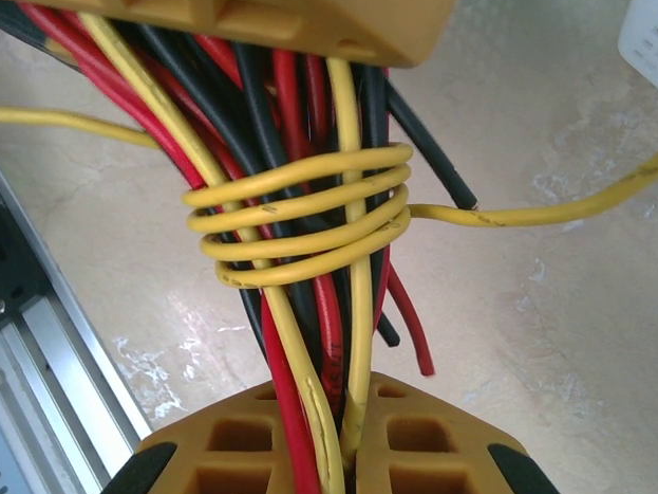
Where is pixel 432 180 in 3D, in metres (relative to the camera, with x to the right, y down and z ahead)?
(0.070, -0.045, 0.280)

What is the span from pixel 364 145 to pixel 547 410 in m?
0.247

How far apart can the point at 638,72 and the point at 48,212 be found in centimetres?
43.1

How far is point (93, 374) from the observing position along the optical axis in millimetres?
286

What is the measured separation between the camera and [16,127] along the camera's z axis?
0.330 m

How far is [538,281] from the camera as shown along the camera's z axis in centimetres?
26.0

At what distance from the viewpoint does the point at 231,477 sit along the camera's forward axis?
6.0 centimetres

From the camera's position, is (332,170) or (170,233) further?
(170,233)

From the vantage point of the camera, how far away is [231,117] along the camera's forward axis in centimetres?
6.1

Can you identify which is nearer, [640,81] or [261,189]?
[261,189]

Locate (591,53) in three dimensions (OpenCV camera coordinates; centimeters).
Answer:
(18.0, -13.2, 28.1)

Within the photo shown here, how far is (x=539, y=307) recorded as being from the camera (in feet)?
0.844

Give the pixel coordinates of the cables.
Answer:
(300, 219)

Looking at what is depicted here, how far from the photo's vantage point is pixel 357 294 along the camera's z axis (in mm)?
65

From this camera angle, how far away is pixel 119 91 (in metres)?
0.061

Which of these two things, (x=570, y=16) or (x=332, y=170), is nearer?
(x=332, y=170)

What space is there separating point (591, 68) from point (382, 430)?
309 millimetres

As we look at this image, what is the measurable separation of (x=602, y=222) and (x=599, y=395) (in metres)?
0.105
